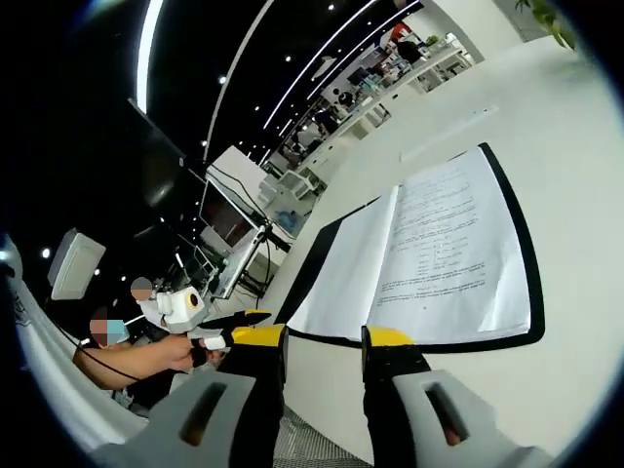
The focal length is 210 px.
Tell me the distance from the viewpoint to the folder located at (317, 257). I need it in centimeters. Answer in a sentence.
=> From where the picture was taken, the folder located at (317, 257) is about 50.4 cm away.
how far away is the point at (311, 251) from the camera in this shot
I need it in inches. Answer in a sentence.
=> In camera coordinates, the point at (311, 251) has a depth of 22.3 in.
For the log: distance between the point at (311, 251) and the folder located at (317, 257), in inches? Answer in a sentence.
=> The folder located at (317, 257) lies at a distance from the point at (311, 251) of about 2.6 in.
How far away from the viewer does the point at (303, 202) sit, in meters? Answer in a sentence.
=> Relative to the camera, the point at (303, 202) sits at a depth of 3.610 m.
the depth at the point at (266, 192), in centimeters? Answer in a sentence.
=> The point at (266, 192) lies at roughly 393.5 cm from the camera.
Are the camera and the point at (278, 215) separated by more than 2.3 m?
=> Yes
